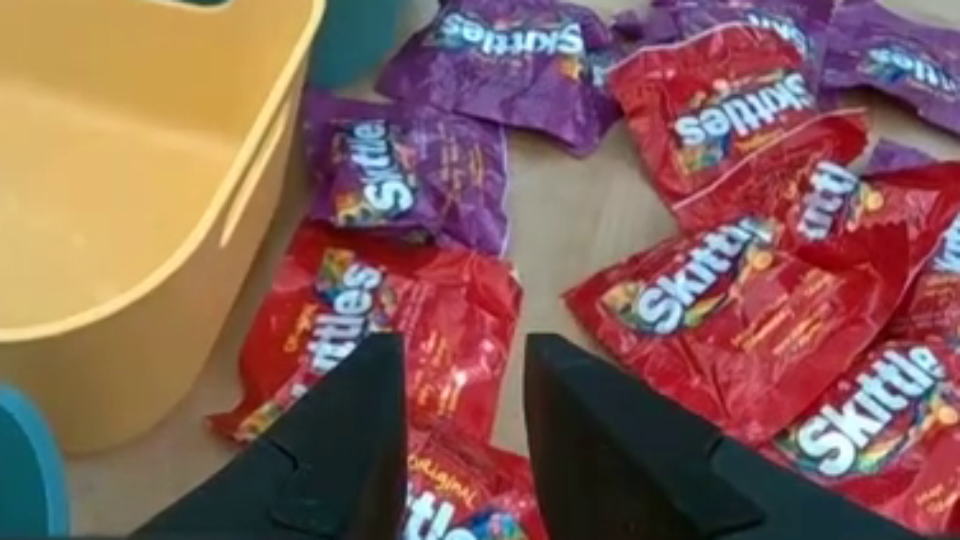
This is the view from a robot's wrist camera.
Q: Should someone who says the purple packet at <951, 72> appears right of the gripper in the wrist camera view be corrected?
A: no
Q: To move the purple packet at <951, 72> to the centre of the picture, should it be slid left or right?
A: left
